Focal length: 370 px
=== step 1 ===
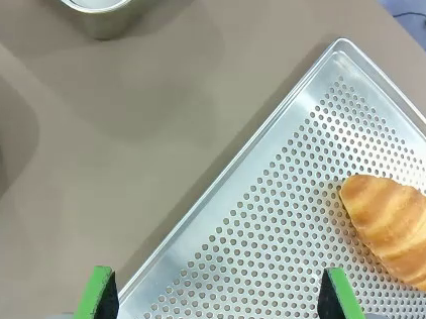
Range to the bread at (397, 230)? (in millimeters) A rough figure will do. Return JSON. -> {"result_mm": 246}
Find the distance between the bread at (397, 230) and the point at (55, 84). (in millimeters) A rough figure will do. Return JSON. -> {"result_mm": 282}
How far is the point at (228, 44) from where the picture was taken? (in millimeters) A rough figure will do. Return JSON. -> {"result_mm": 288}
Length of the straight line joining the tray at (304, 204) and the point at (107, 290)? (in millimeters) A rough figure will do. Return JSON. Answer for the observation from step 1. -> {"result_mm": 194}
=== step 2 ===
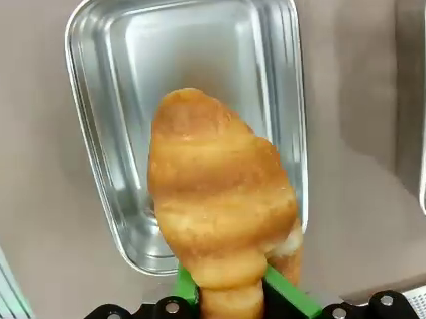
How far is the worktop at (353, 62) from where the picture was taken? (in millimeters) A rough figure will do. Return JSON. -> {"result_mm": 252}
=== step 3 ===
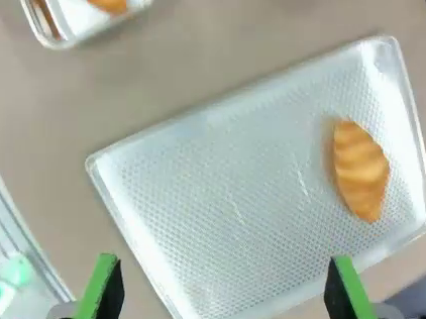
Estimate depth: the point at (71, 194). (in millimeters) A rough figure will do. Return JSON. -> {"result_mm": 410}
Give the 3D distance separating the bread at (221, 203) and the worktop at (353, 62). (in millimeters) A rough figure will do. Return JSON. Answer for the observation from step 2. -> {"result_mm": 195}
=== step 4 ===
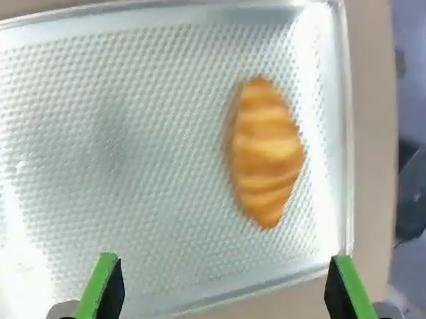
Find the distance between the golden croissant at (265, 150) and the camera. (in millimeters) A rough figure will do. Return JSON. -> {"result_mm": 316}
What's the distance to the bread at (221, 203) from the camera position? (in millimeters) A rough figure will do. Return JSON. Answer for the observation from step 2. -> {"result_mm": 110}
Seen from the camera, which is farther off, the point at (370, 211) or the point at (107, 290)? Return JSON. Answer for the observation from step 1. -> {"result": "point at (370, 211)"}
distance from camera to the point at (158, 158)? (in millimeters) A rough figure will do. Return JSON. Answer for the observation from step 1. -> {"result_mm": 265}
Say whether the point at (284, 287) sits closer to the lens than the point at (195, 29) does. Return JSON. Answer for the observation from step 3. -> {"result": false}
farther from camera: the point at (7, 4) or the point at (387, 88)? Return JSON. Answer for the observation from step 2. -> {"result": "point at (387, 88)"}
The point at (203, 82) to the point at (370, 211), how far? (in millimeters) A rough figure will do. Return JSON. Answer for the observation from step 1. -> {"result_mm": 162}
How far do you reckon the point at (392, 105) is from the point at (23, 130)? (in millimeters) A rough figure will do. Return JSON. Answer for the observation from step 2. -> {"result_mm": 289}
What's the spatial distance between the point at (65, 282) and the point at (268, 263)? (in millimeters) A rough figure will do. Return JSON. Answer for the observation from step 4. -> {"result_mm": 216}
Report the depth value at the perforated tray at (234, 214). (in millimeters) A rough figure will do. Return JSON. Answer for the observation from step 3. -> {"result_mm": 444}
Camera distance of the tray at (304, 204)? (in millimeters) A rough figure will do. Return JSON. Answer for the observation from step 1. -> {"result_mm": 278}
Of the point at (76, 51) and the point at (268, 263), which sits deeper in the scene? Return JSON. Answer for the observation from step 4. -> {"result": "point at (268, 263)"}
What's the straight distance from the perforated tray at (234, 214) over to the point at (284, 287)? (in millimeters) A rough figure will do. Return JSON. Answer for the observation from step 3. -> {"result_mm": 136}
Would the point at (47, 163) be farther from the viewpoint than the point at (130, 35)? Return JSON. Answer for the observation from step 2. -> {"result": true}
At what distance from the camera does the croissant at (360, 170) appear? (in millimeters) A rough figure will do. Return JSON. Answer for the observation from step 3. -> {"result_mm": 404}
